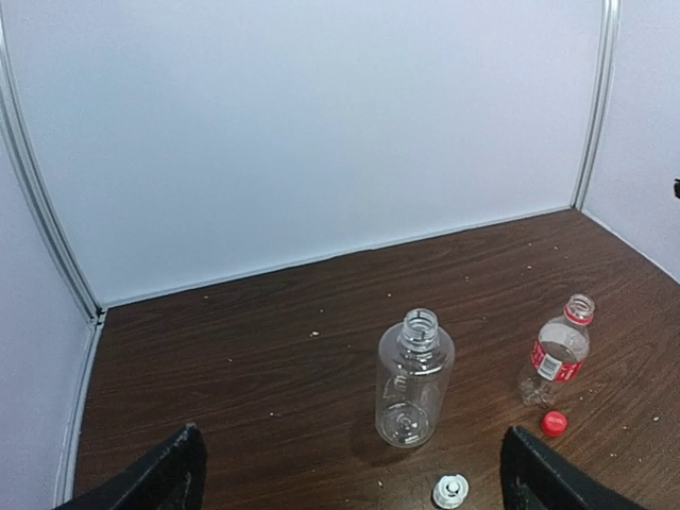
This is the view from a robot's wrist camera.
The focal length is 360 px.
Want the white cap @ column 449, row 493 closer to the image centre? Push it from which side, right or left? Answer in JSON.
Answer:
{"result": "right"}
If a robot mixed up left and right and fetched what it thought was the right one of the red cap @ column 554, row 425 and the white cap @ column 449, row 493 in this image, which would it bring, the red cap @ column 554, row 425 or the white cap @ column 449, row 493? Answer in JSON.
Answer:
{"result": "the white cap"}
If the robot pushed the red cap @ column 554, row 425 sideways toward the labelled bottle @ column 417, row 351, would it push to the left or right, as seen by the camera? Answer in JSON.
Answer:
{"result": "left"}
